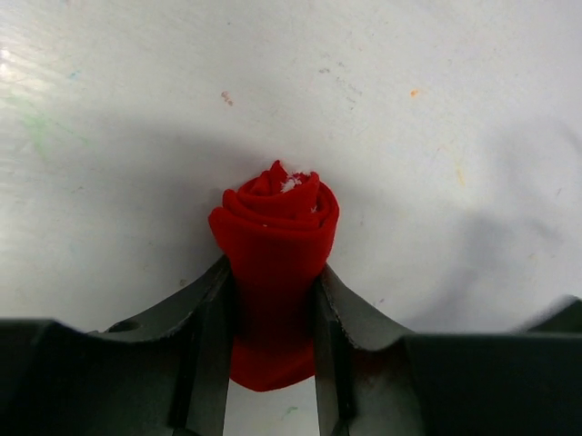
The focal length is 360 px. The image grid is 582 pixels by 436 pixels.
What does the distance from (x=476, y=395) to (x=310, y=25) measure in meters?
0.157

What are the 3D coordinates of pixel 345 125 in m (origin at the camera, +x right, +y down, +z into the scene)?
(0.027, -0.046, 0.173)

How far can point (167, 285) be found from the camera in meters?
0.144

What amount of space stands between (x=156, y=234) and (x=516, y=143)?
0.846ft

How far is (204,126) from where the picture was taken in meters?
0.138

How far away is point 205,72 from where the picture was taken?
5.26 inches

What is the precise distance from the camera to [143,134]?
0.127 metres

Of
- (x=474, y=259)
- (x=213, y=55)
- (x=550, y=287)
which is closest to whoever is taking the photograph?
(x=213, y=55)

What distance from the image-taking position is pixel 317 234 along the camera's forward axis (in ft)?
0.387

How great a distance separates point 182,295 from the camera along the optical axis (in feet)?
0.320

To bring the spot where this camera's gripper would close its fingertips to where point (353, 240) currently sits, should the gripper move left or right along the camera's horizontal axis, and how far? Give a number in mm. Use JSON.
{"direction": "right", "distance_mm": 40}

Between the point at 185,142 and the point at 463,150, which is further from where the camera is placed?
the point at 463,150

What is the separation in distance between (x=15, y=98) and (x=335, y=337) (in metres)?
0.115

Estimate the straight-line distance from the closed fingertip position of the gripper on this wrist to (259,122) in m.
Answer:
0.059

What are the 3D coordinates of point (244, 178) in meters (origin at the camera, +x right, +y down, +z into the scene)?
(-0.019, -0.018, 0.151)

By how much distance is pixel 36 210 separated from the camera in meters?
0.115

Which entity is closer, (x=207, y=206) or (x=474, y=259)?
(x=207, y=206)

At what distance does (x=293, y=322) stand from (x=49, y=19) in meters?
0.125

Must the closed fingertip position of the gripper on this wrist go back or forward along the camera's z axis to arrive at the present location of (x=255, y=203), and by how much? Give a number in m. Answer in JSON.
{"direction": "back", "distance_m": 0.029}

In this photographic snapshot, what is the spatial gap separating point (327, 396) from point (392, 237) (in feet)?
0.439

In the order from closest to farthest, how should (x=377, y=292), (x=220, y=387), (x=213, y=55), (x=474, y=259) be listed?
(x=220, y=387)
(x=213, y=55)
(x=377, y=292)
(x=474, y=259)

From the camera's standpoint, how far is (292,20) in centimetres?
14.7

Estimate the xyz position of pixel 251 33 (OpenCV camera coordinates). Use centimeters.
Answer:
(-1.5, -7.4, 14.0)

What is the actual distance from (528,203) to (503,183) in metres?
0.049

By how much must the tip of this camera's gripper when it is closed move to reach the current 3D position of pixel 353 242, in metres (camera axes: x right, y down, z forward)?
(0.040, -0.006, 0.044)

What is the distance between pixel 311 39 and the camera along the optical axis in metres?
0.154
